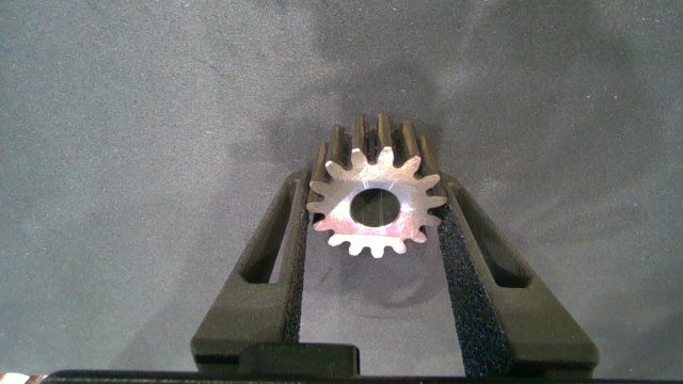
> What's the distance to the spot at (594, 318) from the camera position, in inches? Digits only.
6.7
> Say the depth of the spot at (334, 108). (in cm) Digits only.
11.3
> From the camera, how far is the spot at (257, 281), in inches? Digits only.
3.3
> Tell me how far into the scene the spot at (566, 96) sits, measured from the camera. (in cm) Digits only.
10.8
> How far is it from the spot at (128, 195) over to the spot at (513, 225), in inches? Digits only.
6.1
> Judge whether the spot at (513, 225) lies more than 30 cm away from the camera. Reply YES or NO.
NO.
